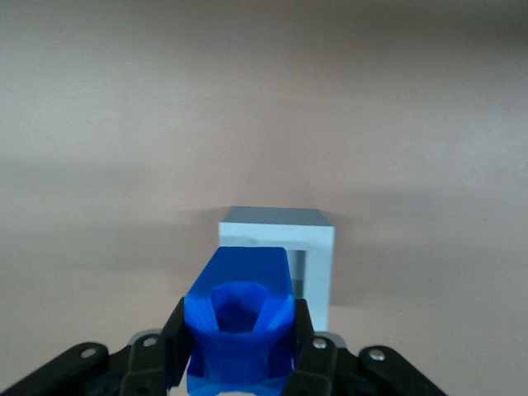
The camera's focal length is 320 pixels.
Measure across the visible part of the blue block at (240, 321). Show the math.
Physical size: about 4.3 cm
Endpoints: (185, 321), (293, 321)
Size in pixels = 293 - 185 = 108 px
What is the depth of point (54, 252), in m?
0.330
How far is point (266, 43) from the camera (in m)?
0.304
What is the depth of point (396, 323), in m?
0.346
